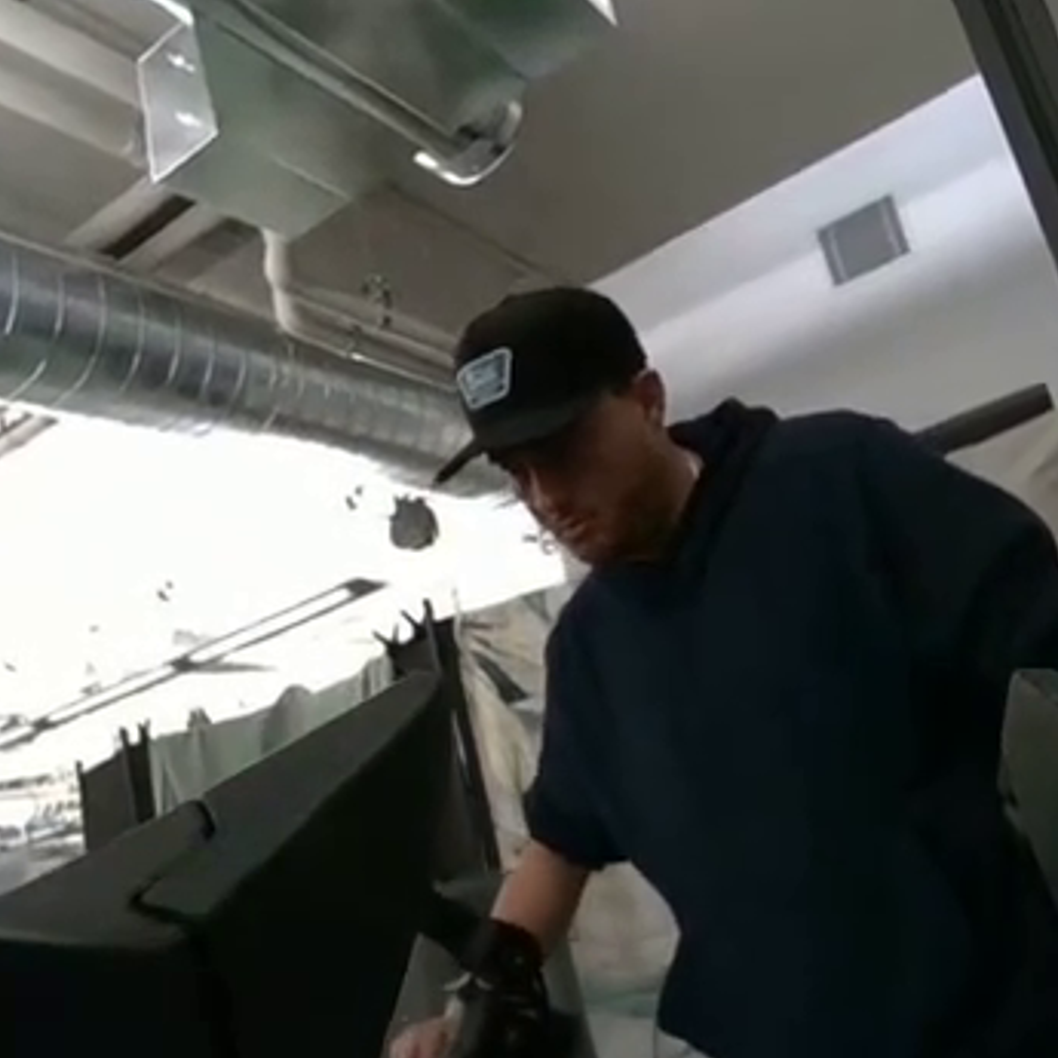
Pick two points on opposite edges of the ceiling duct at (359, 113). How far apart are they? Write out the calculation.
Actual span: about 84.8 cm
Endpoints: (145, 113), (519, 113)
Span in the image = 519 - 145 = 374 px
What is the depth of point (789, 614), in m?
0.734
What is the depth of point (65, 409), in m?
3.060
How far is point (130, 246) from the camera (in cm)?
318.4
